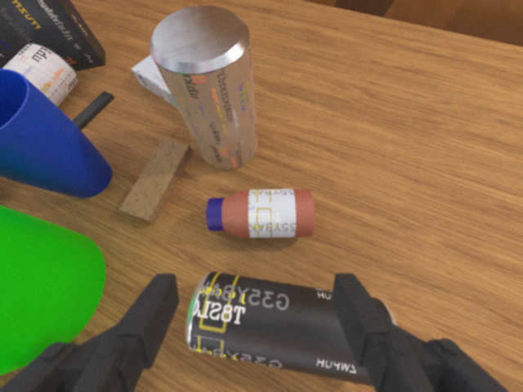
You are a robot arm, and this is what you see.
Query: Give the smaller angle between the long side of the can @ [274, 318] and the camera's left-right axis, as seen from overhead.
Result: approximately 9°
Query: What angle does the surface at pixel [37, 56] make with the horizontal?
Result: approximately 29°
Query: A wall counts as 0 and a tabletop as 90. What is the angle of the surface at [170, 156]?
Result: approximately 90°
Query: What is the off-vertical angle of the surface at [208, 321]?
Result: approximately 82°
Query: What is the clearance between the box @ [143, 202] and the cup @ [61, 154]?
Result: approximately 3 cm
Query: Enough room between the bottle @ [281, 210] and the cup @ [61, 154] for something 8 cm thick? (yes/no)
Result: yes
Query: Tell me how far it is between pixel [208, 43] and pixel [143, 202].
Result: approximately 15 cm
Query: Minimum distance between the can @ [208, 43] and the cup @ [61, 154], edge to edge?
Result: approximately 9 cm
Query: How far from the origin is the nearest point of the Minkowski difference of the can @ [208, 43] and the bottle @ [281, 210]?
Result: approximately 4 cm
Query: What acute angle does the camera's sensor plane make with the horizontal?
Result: approximately 23°
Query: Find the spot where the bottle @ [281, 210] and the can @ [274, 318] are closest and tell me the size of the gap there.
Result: approximately 3 cm
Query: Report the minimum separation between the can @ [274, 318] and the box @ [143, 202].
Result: approximately 8 cm
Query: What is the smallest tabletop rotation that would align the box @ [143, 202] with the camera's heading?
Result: approximately 23°
